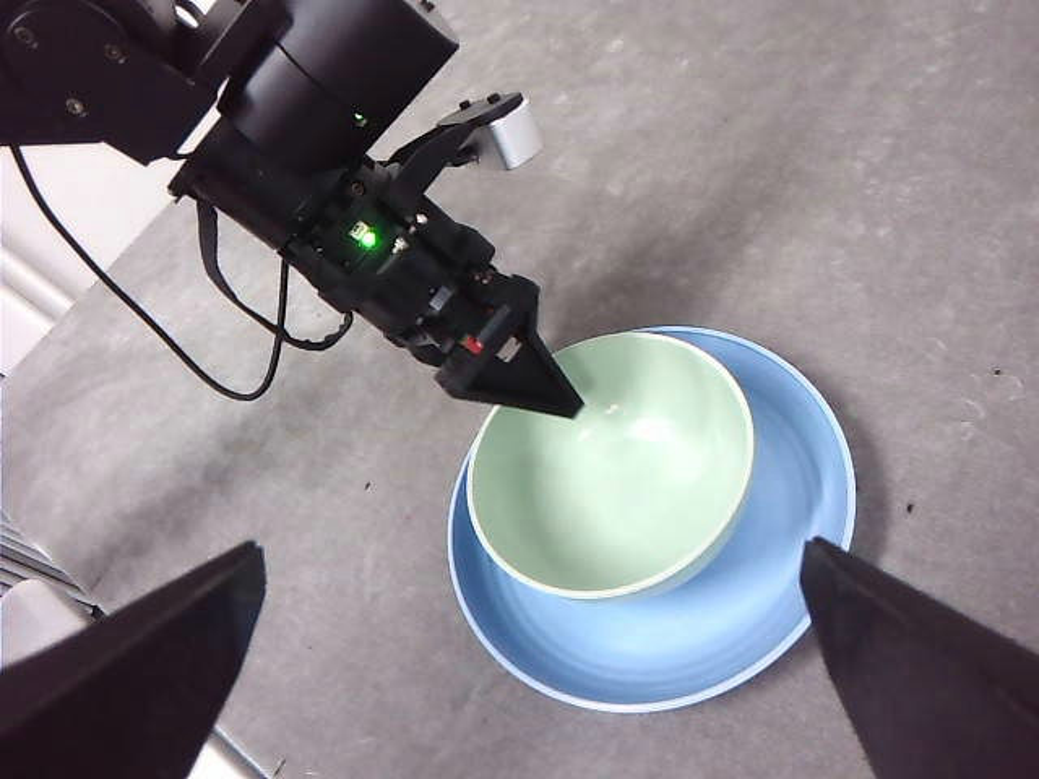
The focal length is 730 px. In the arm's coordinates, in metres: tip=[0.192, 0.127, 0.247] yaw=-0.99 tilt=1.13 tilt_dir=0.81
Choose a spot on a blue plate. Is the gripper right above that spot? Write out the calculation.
Blue plate: at (669, 649)
Where the gripper would land: below the image
Error right in the image ≈ -0.033 m
Error up in the image ≈ 0.065 m
Image right, in the arm's axes = (cos(yaw), sin(yaw)) = (cos(-0.99), sin(-0.99)) = (0.549, -0.836)
Image up, in the arm's axes = (-sin(yaw), cos(yaw)) = (0.836, 0.549)
Move = error right * image right + error up * image up = -0.033 * (0.549, -0.836) + 0.065 * (0.836, 0.549) = (0.036, 0.063) m
Target = tip + move = (0.192, 0.127) + (0.036, 0.063) = (0.228, 0.190) m
Distance to move = sqrt(0.036^2 + 0.063^2) = 0.073 m
Lined up (within 0.02 m)? 0.073 >= 0.02, so no
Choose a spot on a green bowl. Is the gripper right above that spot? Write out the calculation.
Green bowl: at (611, 502)
Where the gripper would land: below the image
Error right in the image ≈ -0.052 m
Error up in the image ≈ 0.139 m
Image right, in the arm's axes = (cos(yaw), sin(yaw)) = (cos(-0.99), sin(-0.99)) = (0.549, -0.836)
Image up, in the arm's axes = (-sin(yaw), cos(yaw)) = (0.836, 0.549)
Move = error right * image right + error up * image up = -0.052 * (0.549, -0.836) + 0.139 * (0.836, 0.549) = (0.088, 0.120) m
Target = tip + move = (0.192, 0.127) + (0.088, 0.120) = (0.280, 0.247) m
Distance to move = sqrt(0.088^2 + 0.120^2) = 0.149 m
Lined up (within 0.02 m)? 0.149 >= 0.02, so no
